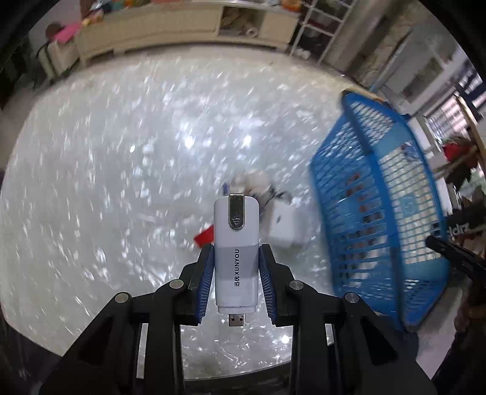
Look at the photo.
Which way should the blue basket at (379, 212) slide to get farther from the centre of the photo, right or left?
right
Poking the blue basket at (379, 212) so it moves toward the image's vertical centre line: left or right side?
right
